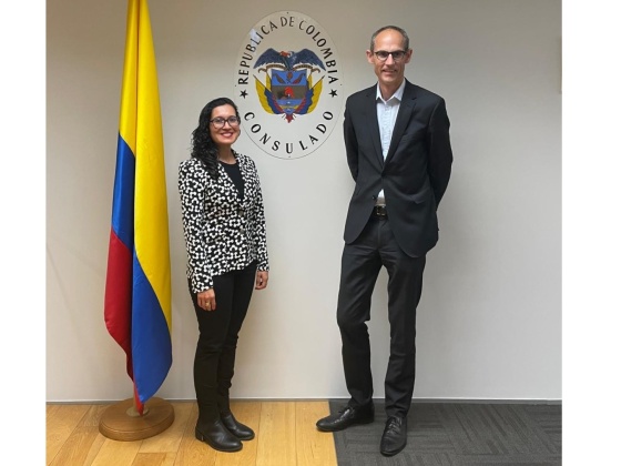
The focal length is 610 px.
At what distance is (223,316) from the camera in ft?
8.11

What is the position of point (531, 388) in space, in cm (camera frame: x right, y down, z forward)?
(108, 76, 295)

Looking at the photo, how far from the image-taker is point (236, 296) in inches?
102

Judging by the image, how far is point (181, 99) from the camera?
2.81 m

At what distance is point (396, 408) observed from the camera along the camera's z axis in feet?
8.38

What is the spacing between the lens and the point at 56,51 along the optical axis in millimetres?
2762

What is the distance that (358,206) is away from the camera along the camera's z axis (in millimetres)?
2566

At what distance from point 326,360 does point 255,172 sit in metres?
0.97

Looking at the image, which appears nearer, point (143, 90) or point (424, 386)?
point (143, 90)

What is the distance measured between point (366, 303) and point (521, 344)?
89 centimetres

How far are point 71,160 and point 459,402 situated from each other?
84.3 inches

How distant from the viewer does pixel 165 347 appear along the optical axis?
258 centimetres

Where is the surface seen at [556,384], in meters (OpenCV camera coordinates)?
(1.20, 0.74, 2.94)

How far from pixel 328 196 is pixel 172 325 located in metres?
0.95

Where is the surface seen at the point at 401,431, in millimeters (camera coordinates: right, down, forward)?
(374, 809, 2487)

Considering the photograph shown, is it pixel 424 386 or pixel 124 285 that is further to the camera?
pixel 424 386

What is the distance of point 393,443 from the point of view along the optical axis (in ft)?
7.94

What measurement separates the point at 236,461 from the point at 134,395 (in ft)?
1.79

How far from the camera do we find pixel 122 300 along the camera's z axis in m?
2.48

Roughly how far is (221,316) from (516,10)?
76.1 inches
